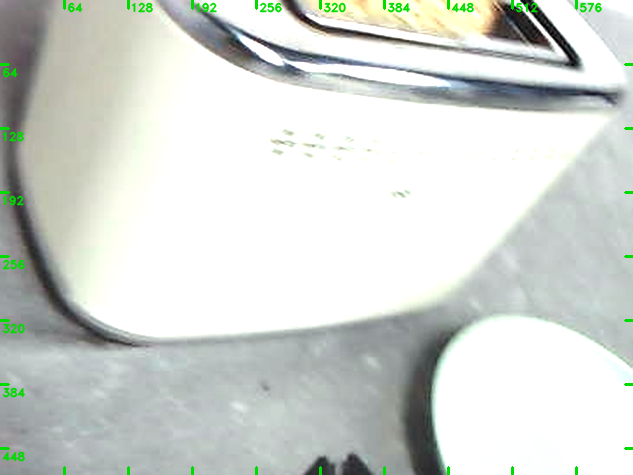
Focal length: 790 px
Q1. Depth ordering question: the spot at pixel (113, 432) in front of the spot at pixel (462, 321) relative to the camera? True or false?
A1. true

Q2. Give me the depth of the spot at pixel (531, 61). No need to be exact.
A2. 354 mm

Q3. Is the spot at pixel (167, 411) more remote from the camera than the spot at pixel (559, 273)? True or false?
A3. false

